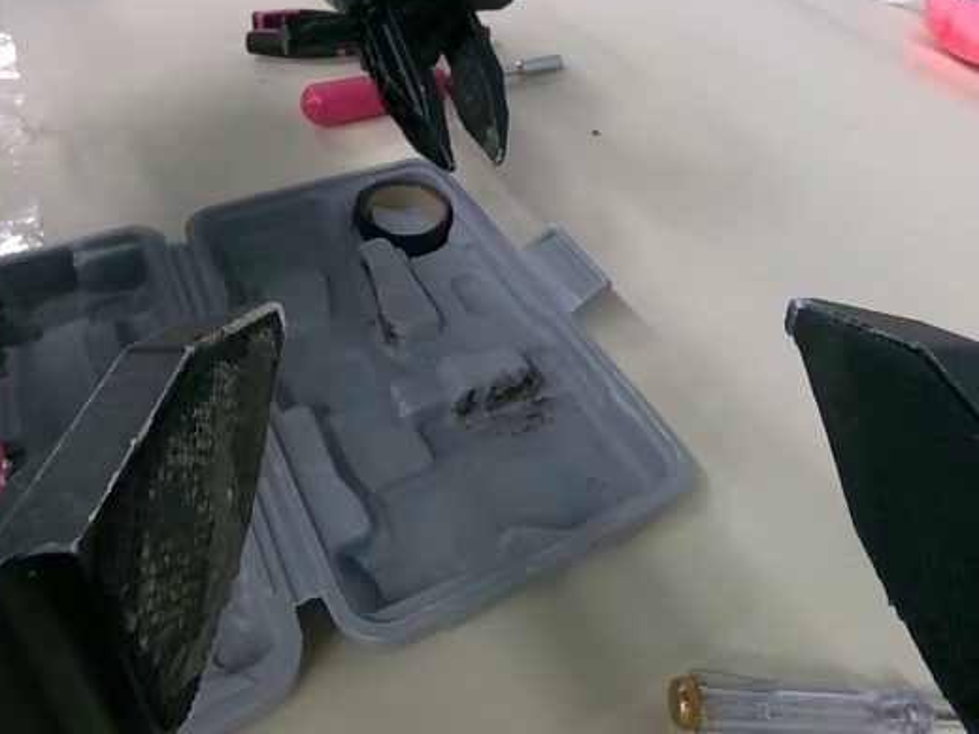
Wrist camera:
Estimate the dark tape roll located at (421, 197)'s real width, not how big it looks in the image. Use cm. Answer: Probably around 4.4 centimetres.
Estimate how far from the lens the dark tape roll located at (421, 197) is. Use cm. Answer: I'd say 33.7 centimetres.
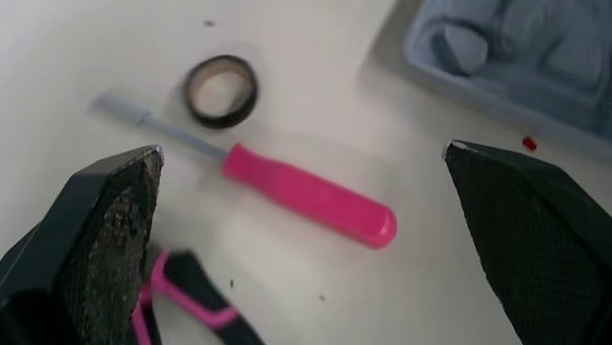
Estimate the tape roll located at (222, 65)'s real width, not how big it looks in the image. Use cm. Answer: Probably around 4.0 centimetres.
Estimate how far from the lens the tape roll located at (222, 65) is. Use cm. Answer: I'd say 23.6 centimetres.
